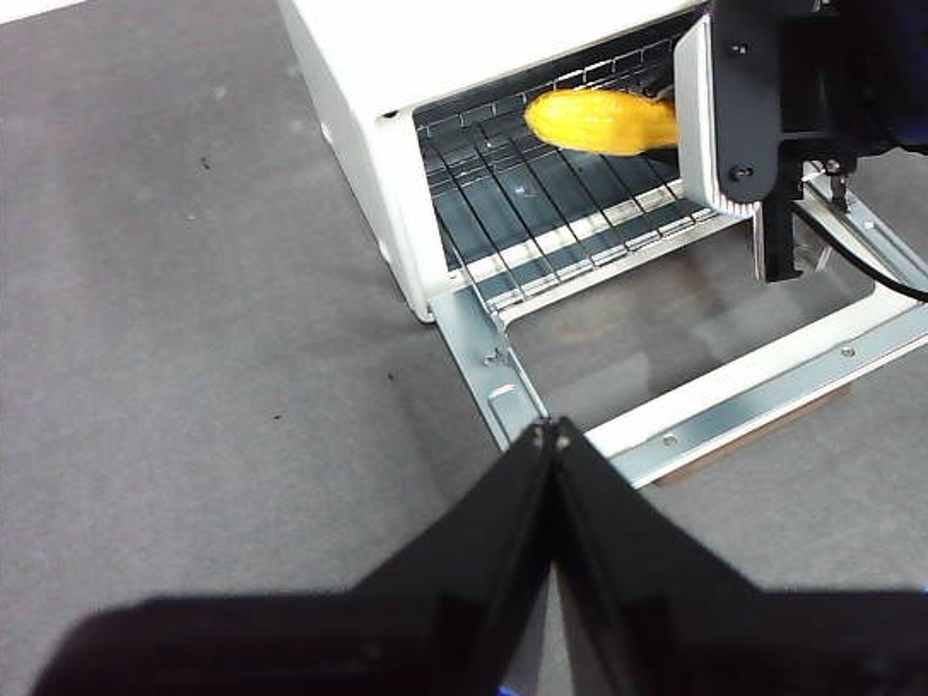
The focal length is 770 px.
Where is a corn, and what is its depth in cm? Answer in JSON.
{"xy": [599, 123], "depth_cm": 36.2}
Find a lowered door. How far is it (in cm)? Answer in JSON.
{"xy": [744, 339], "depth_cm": 50.3}
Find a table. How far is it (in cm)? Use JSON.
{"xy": [182, 269], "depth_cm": 55.0}
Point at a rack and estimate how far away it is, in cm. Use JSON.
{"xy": [556, 202], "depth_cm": 50.6}
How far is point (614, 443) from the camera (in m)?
0.420
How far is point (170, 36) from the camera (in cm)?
70.4
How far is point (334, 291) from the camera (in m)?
0.536
